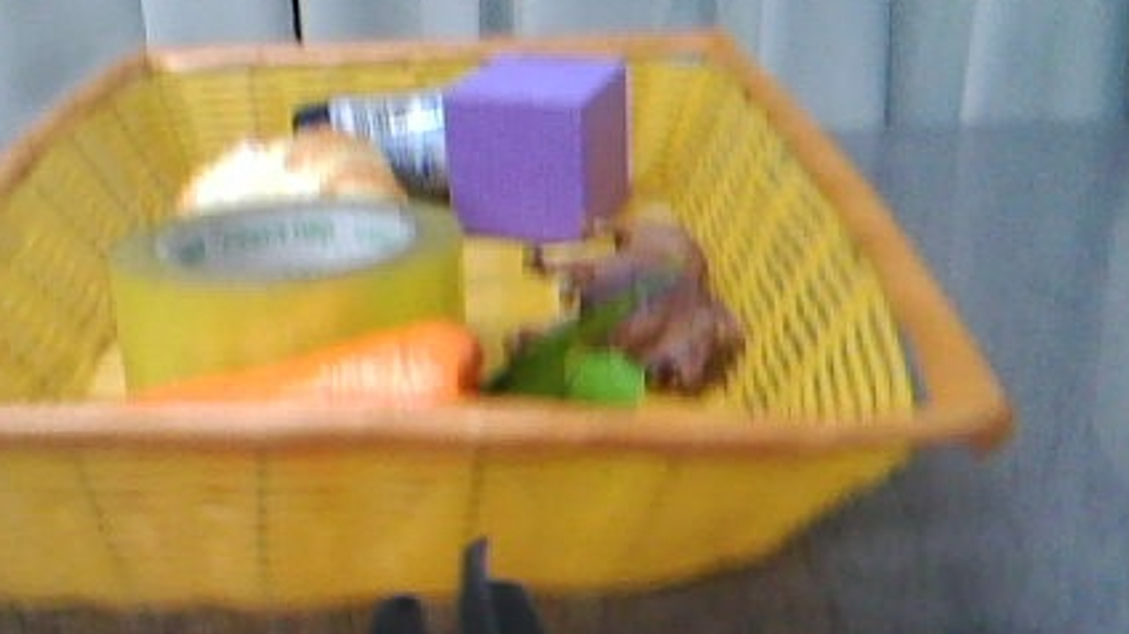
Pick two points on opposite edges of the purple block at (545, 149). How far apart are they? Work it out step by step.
Actual size ≈ 7.7 cm
Opposite edges: (446, 149), (627, 149)
Size in the image = 627 − 446 = 181 px
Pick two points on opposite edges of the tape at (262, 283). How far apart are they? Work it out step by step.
Actual size ≈ 10.4 cm
Opposite edges: (116, 311), (458, 243)
Size in the image = √((458 − 116)² + (311 − 243)²) = 349 px
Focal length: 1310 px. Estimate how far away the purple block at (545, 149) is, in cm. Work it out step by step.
Distance from the camera = focal length × actual size / size in the image = 1310 × 7.7 / 181 = 55.7 cm
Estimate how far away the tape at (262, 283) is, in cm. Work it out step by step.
Distance from the camera = focal length × actual size / size in the image = 1310 × 10.4 / 349 = 39.0 cm
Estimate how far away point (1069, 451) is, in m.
0.385
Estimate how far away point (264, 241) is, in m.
0.449
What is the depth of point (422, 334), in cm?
34.9
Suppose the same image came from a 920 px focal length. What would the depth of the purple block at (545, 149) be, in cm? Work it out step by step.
Distance from the camera = focal length × actual size / size in the image = 920 × 7.7 / 181 = 39.1 cm
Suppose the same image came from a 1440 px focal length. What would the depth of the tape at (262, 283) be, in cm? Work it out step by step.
Distance from the camera = focal length × actual size / size in the image = 1440 × 10.4 / 349 = 42.9 cm
